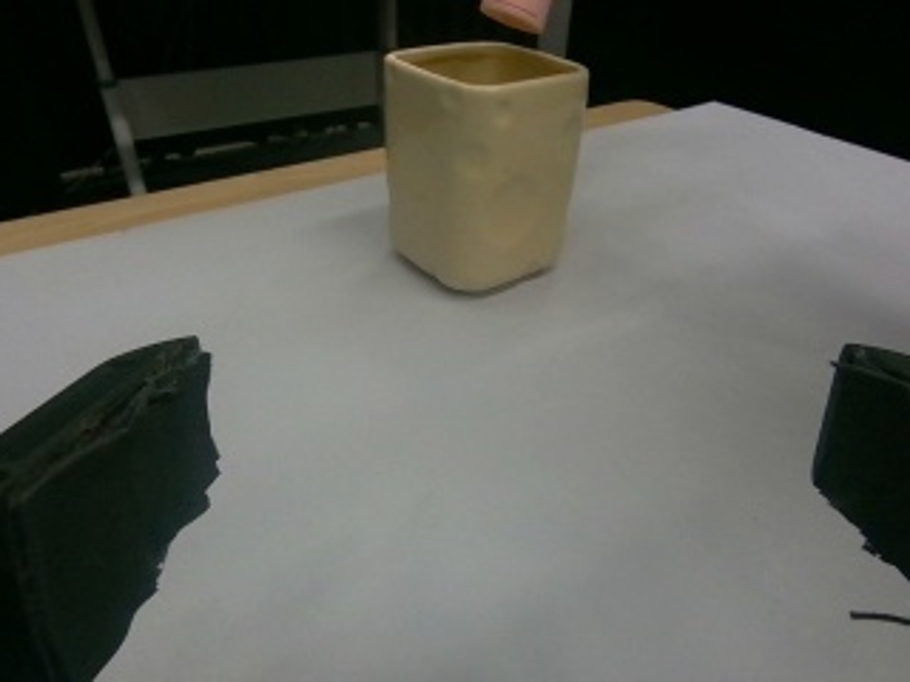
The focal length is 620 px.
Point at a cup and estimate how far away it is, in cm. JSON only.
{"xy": [487, 157], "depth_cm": 28.6}
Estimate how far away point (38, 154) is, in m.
1.454
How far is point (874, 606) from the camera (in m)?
0.199
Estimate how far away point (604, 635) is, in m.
0.188
